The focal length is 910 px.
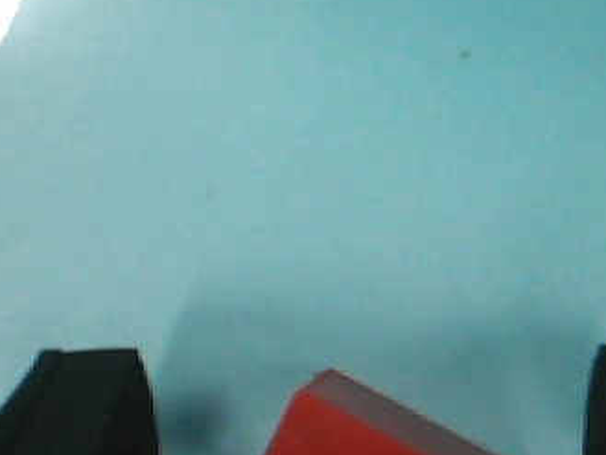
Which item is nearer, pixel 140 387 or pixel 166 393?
pixel 140 387

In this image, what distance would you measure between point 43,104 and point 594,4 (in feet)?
0.308

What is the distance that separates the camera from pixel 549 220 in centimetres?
14.5

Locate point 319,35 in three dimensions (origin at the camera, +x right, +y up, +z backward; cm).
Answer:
(0.3, 3.2, -15.2)

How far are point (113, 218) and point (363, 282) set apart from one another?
0.043 metres

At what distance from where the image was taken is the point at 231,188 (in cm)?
15.1

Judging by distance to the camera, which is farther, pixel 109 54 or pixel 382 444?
pixel 109 54

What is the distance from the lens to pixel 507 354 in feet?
0.473

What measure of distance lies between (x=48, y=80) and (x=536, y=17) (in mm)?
83

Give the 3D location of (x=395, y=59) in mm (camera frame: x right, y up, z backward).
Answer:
(15, 28, -150)

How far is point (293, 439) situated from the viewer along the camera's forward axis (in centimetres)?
11.1

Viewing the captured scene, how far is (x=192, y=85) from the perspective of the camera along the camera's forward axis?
0.153 metres

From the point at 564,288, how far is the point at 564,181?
0.056ft

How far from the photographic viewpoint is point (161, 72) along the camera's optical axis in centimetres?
15.4

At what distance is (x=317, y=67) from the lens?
152 millimetres

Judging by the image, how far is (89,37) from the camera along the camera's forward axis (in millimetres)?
156

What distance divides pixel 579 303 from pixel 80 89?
0.293 feet

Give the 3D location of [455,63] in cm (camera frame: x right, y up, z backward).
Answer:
(2.5, 2.7, -14.9)

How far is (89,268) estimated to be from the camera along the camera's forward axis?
0.153 meters

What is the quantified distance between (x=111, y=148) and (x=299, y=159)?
3.2 cm

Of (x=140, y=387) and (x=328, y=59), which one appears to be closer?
(x=140, y=387)
